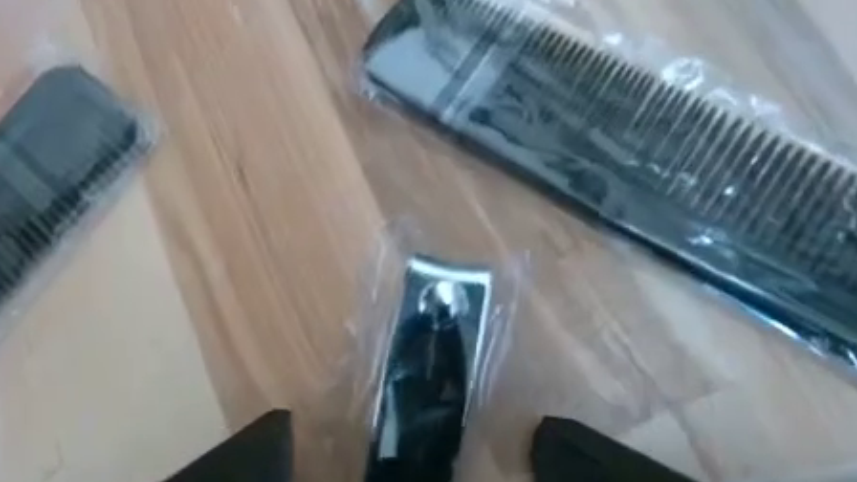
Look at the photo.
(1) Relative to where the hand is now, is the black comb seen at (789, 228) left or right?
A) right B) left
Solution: A
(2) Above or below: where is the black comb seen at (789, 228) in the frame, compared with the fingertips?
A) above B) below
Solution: A
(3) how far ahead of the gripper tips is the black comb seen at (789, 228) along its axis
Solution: 0.9 cm
